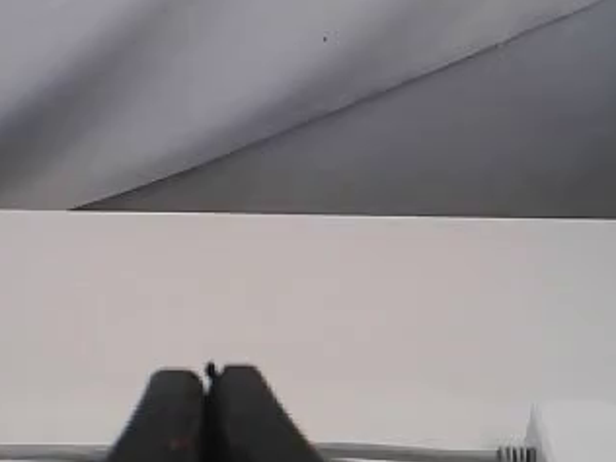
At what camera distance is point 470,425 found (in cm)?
49.5

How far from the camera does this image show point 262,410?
0.104 meters

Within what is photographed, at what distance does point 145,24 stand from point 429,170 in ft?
1.103

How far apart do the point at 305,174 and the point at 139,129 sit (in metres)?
0.181

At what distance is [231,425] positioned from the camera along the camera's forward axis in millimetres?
99

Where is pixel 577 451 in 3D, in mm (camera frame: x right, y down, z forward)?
(116, 96, 439)

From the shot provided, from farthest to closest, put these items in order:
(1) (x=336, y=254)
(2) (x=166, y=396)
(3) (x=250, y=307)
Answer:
(1) (x=336, y=254) > (3) (x=250, y=307) > (2) (x=166, y=396)

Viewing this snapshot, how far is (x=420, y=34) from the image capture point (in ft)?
3.154

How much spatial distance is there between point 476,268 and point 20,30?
468mm

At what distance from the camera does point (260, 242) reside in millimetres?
668

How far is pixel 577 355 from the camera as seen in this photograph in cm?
56.7

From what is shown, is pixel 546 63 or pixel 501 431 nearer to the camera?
pixel 501 431

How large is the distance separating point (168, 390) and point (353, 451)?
14.35 inches

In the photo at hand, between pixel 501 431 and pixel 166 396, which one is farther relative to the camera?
pixel 501 431

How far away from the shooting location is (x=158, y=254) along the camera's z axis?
0.642 metres

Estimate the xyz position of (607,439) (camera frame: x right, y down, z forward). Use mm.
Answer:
(131, 93, 449)

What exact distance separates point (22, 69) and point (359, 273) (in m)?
0.415

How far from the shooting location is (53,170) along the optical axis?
91.5 centimetres

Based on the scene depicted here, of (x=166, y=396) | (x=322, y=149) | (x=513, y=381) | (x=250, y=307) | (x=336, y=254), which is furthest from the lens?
(x=322, y=149)

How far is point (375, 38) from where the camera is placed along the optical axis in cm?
95.3

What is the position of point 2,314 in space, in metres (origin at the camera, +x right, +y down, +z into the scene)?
(-0.181, 0.050, 0.557)

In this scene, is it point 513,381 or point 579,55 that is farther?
point 579,55

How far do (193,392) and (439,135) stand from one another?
92.2 centimetres
